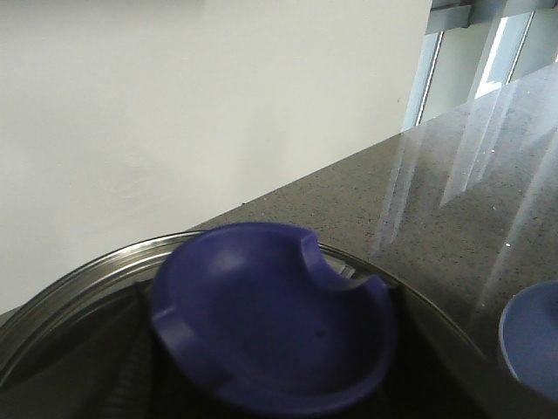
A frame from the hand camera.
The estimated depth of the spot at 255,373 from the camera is 9.1 cm.
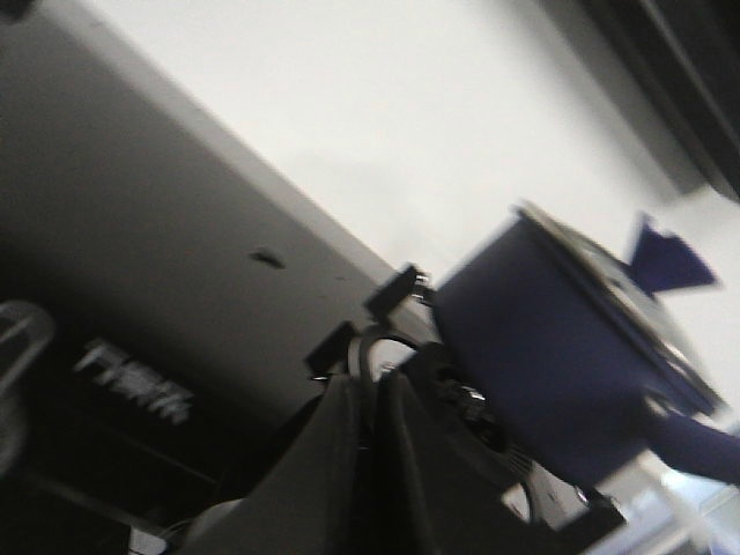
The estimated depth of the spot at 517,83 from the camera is 56.0 cm.
